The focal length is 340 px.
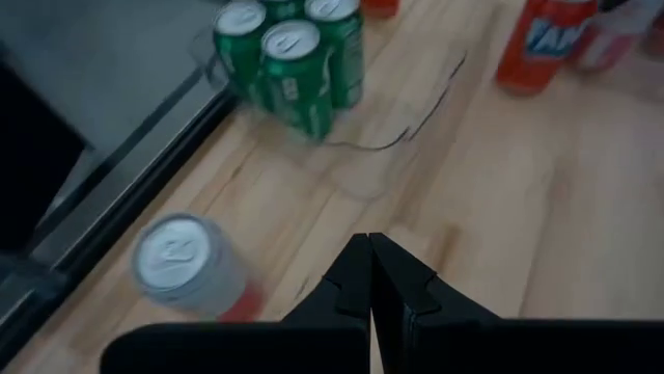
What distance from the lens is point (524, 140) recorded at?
387 mm

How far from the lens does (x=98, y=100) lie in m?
1.741

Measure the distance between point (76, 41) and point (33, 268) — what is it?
7.667 feet

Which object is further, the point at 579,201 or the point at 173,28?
the point at 173,28

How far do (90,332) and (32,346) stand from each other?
0.052 meters

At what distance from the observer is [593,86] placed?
42.1 centimetres

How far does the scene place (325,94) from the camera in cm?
34.2

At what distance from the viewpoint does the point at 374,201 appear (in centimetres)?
36.0

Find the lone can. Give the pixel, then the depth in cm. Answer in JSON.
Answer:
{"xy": [187, 264], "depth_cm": 21.0}

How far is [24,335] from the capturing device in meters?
0.305

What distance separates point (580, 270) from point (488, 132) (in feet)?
0.570

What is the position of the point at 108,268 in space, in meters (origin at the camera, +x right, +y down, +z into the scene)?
(-0.231, 0.080, 0.341)

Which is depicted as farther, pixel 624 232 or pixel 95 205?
pixel 95 205

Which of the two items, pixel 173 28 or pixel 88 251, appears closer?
pixel 88 251

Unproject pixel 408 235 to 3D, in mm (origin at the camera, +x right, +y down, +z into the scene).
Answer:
(74, 45, 338)

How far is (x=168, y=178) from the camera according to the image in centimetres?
38.8

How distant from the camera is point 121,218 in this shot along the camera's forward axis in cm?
35.4

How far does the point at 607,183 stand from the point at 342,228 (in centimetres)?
28.5
